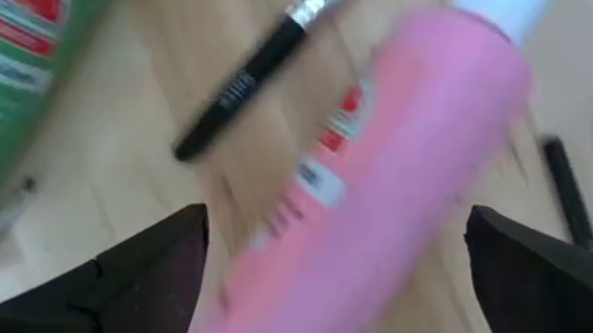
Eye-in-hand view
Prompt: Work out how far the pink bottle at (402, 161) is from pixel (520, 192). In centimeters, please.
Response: 6.9 centimeters.

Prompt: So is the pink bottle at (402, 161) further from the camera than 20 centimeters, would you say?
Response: No.

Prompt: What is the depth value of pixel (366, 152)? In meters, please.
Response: 0.130 meters.

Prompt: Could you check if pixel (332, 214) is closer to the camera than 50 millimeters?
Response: No.

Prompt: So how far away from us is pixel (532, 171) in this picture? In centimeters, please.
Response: 16.7 centimeters.

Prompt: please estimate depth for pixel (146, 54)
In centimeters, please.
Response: 18.1 centimeters.

